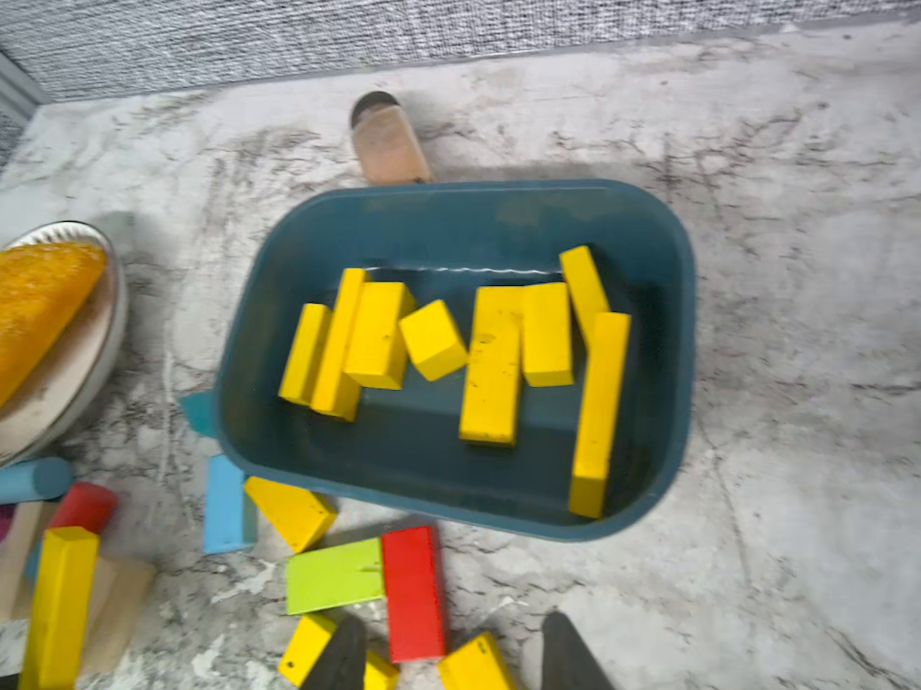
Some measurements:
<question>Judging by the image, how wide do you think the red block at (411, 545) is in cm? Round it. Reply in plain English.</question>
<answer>3 cm</answer>
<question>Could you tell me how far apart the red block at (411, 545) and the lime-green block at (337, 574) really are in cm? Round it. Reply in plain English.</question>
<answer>Around 5 cm, point to point.</answer>
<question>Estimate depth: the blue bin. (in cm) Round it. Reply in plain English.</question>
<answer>29 cm from the camera.</answer>
